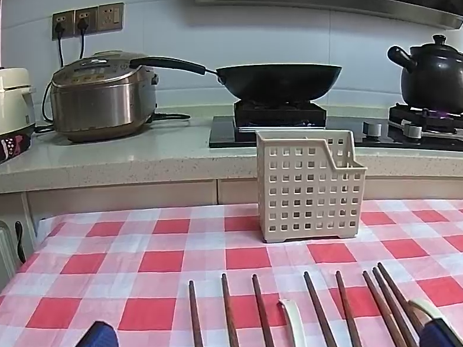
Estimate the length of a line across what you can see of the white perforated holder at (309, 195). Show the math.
Physical size ≈ 15.3 cm
Edge pixels: (257, 186), (365, 183)
Size in pixels = √((365 - 257)² + (186 - 183)²) = 108 px
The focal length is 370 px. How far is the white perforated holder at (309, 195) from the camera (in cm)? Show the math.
Depth = focal length × physical size / size in pixels = 370 × 15.3 / 108 = 52.4 cm
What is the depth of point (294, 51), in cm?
110.0
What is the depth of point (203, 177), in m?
0.61
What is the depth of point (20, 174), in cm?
55.8
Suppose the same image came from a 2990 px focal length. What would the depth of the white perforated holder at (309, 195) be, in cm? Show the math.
Depth = focal length × physical size / size in pixels = 2990 × 15.3 / 108 = 423.6 cm
